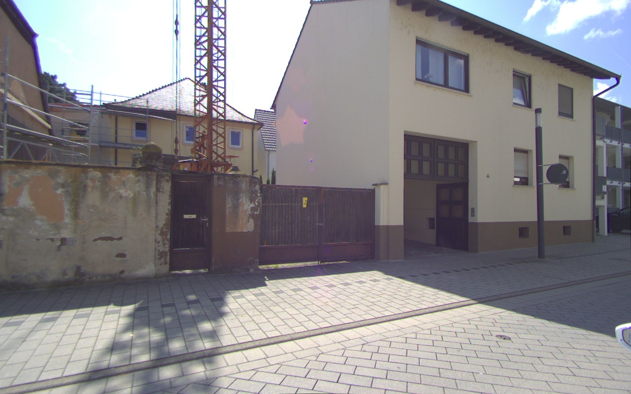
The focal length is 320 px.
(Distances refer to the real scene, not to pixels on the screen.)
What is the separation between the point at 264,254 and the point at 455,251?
642cm

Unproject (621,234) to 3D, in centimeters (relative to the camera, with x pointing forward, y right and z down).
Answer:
(1714, 1610, 177)

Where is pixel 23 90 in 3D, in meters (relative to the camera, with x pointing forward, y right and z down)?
(10.85, -9.86, -3.50)

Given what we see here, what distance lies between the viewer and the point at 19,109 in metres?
10.5

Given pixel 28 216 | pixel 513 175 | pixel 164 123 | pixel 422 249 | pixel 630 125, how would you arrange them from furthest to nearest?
1. pixel 630 125
2. pixel 164 123
3. pixel 513 175
4. pixel 422 249
5. pixel 28 216

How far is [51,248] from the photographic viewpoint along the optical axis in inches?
225

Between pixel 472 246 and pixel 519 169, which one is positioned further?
pixel 519 169

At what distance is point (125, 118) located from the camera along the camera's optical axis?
21553 mm

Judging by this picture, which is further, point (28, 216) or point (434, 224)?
point (434, 224)

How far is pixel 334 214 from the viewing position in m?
8.77

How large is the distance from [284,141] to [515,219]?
35.3 feet

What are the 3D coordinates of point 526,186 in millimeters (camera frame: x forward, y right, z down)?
(12348, 7973, -467)

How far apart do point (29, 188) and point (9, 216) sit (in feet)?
1.72

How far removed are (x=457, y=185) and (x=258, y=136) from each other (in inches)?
844

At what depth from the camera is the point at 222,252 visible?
7.10 m

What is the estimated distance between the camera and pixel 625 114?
97.0ft

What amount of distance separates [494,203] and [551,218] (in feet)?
12.2

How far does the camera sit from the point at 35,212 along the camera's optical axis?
5620mm

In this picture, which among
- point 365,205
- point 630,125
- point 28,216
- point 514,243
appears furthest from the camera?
point 630,125

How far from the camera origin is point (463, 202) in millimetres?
11327

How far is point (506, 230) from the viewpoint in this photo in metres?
11.7

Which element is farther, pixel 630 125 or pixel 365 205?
pixel 630 125

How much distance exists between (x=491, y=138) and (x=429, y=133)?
9.69 ft
